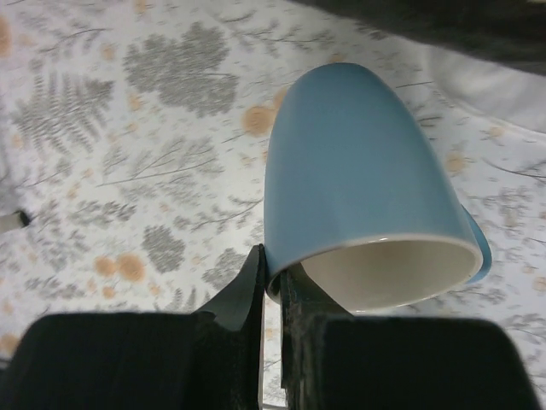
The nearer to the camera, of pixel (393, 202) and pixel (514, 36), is pixel (393, 202).
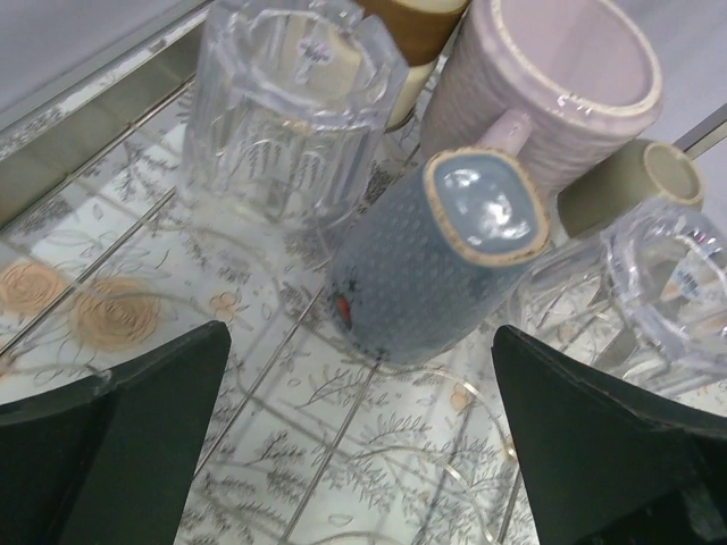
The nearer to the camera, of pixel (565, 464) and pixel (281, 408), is pixel (565, 464).
